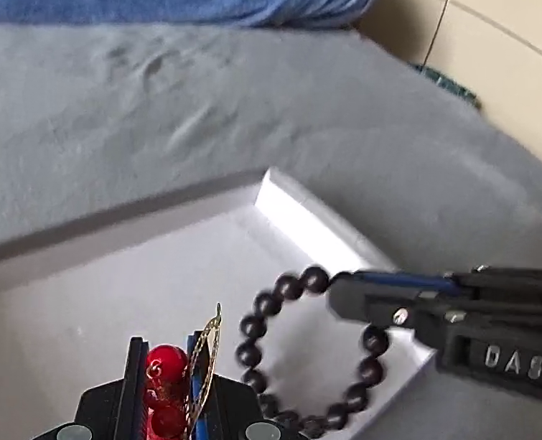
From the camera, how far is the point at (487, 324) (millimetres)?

about 121 millimetres

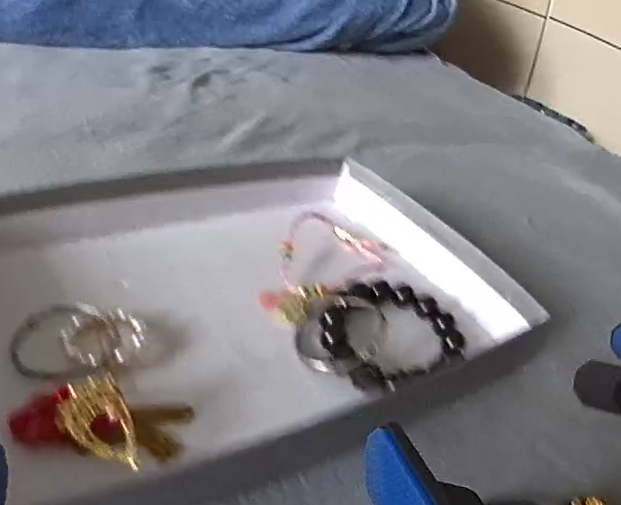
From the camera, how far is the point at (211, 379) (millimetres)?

about 236 millimetres

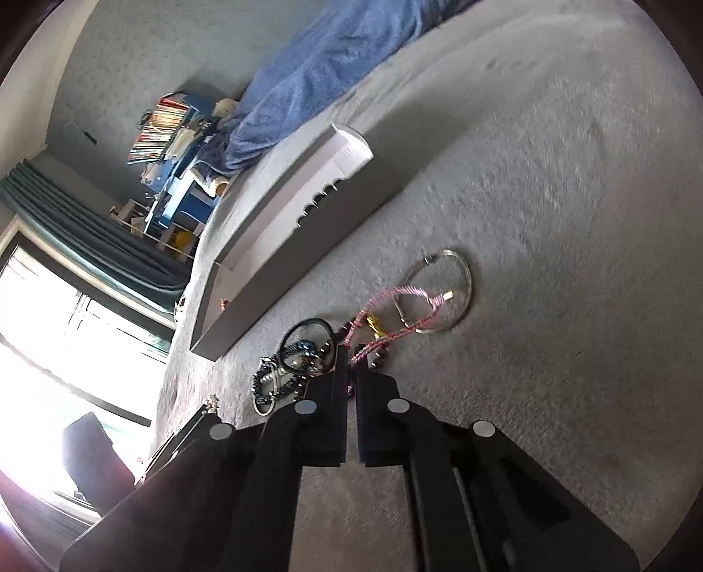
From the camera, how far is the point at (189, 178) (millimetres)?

about 1319 millimetres

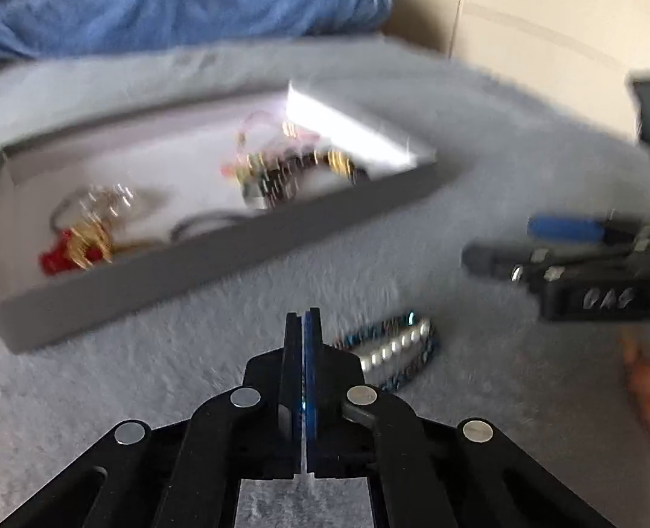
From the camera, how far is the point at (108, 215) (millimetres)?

about 202 millimetres

